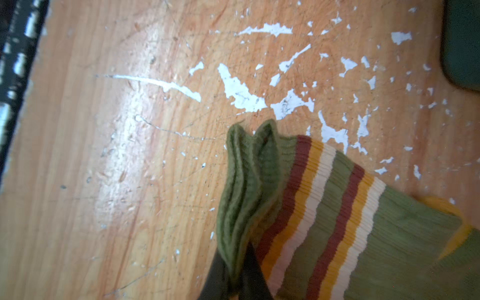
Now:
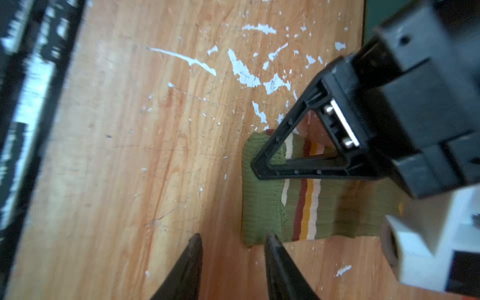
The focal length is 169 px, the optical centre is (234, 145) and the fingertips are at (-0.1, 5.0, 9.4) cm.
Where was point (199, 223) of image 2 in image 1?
[174, 297]
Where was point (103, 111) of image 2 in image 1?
[57, 157]
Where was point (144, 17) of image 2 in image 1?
[107, 37]
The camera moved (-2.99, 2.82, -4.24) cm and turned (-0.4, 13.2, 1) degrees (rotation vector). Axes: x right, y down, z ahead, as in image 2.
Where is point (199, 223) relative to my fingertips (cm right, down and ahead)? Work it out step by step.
In image 1: (174, 297)
Lens distortion: small
Without the rotation = (174, 297) rotated by (0.4, -13.2, -1) degrees = (129, 314)
Parallax in y = 314 - 223 = 91 px
Pixels from centre = 314 - 145 = 169 px
Depth = (focal length · move down - pixels from centre · move ahead) / parallax = (169 · 2.82 - 169 · (-4.24)) / 91 = (476.58 - (-716.56)) / 91 = 1193.14 / 91 = 13.1 cm
Right of the camera ≈ -2.7 cm
Down from the camera ≈ 5.7 cm
Offset = (right, down, depth) - fingertips = (-2.7, 5.7, 13.1) - (-0.1, 5.0, 9.4) = (-2.6, 0.7, 3.7) cm
Would the fingertips close on that exact spot? no
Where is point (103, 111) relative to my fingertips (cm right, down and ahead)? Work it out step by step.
In image 1: (57, 157)
Lens distortion: small
Without the rotation = (57, 157) rotated by (0.4, -13.2, -1) degrees = (-53, 165)
Parallax in x = -53 - 103 = -156 px
Pixels from centre = -53 - 234 = -287 px
Depth = (focal length · move right - pixels from centre · move ahead) / parallax = (169 · (-2.99) - (-287) · (-4.24)) / (-156) = (-505.31 - 1216.88) / (-156) = -1722.19 / (-156) = 11.0 cm
Right of the camera = (x - centre x) · depth / focal length = (103 - 234) · 11.0 / 169 = -8.5 cm
Down from the camera = (y - centre y) · depth / focal length = (111 - 145) · 11.0 / 169 = -2.2 cm
Offset = (right, down, depth) - fingertips = (-8.5, -2.2, 11.0) - (-0.1, 5.0, 9.4) = (-8.4, -7.2, 1.6) cm
Would the fingertips close on that exact spot? no
